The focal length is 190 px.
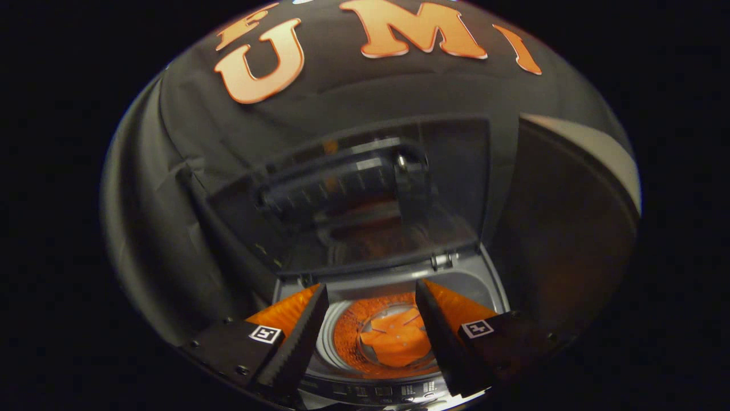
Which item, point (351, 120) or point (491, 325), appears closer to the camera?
point (491, 325)

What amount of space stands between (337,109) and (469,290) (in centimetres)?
54.5

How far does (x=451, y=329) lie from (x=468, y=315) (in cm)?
1.7

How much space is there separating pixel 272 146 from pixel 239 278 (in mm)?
549

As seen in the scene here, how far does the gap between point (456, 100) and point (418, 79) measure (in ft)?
0.42

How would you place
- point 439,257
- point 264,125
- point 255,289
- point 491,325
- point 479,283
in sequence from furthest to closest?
point 255,289 > point 264,125 > point 439,257 > point 479,283 > point 491,325

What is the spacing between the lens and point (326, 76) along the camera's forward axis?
349mm

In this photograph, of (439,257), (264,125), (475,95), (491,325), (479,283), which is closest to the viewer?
(491,325)

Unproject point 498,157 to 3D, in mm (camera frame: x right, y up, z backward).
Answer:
(440, 220, -506)

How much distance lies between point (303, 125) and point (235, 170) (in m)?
0.32

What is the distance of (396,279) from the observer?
25.6cm

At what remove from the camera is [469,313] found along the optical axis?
87 mm

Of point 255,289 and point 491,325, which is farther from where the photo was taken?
point 255,289

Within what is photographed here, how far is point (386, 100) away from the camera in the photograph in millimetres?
406

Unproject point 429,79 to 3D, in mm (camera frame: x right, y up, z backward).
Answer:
(156, 405, -350)

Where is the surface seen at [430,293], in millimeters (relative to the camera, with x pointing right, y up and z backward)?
(45, -69, -122)

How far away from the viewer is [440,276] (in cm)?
24.0

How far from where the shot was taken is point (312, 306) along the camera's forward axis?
4.34 inches

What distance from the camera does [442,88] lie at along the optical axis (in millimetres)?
368

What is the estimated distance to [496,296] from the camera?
0.617ft

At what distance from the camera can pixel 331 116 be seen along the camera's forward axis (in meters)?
0.44

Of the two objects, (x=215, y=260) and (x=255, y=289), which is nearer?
(x=215, y=260)

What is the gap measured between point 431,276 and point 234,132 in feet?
2.34
